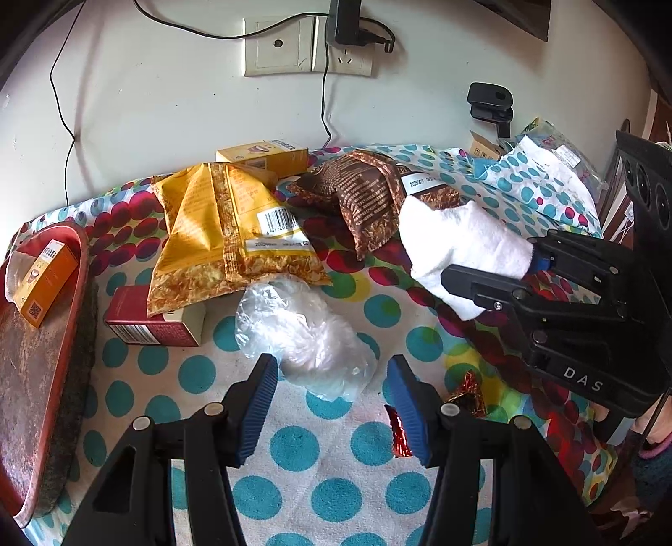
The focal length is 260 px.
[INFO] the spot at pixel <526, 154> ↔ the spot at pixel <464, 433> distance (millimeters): 499
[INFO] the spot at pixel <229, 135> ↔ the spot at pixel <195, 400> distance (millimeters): 312
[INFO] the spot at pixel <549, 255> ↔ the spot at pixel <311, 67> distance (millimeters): 326
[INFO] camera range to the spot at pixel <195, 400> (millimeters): 120
